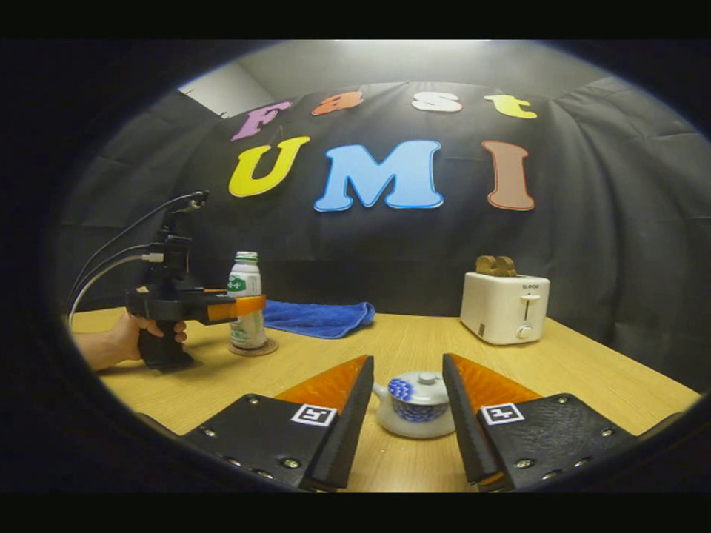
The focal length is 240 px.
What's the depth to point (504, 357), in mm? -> Roughly 310mm
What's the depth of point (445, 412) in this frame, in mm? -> Roughly 137mm
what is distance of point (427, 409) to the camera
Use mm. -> Roughly 134mm
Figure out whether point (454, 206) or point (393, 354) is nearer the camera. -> Point (393, 354)
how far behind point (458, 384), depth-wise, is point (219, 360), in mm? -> Roughly 203mm
